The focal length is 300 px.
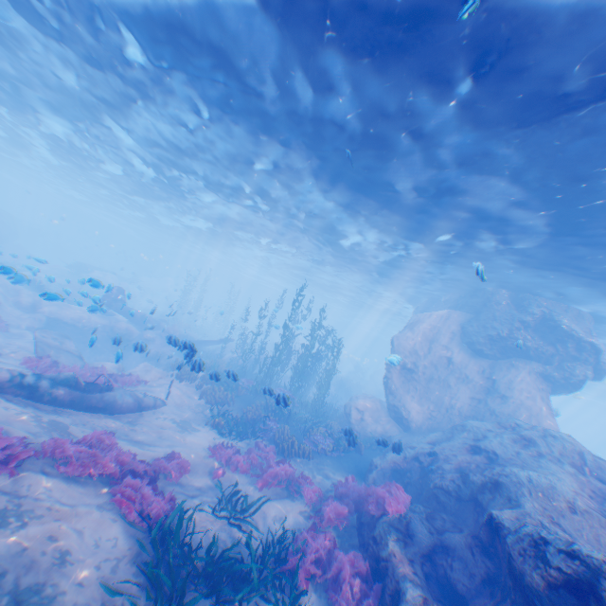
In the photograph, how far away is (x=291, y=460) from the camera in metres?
12.9

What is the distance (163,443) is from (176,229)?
39.7 metres

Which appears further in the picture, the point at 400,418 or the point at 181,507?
the point at 400,418

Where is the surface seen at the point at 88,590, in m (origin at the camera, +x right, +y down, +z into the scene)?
(-3.68, 4.93, 5.20)

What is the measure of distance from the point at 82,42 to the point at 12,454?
14.3 metres

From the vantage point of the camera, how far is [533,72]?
6.69 m

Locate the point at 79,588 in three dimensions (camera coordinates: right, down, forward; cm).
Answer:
(-381, 485, 515)

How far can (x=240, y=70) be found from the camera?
32.6 ft

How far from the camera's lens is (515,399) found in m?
16.2

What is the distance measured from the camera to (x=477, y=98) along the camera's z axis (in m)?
7.77

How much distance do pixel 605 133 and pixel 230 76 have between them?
428 inches

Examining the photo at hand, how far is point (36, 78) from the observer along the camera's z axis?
15.8 meters

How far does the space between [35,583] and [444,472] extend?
11.4 metres

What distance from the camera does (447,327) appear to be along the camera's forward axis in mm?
20266

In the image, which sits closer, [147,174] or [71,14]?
[71,14]

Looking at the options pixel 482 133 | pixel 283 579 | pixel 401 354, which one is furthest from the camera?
pixel 401 354

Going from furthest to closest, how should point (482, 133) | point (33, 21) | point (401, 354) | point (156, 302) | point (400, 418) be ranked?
1. point (156, 302)
2. point (401, 354)
3. point (400, 418)
4. point (33, 21)
5. point (482, 133)

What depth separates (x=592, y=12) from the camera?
5.41 m

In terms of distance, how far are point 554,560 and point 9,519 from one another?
9.74 meters

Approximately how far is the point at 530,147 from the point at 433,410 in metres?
14.1

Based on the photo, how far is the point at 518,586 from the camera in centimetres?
555

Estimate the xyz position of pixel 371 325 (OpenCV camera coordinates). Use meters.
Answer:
(15.66, 5.08, 69.12)

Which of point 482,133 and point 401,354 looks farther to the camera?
point 401,354
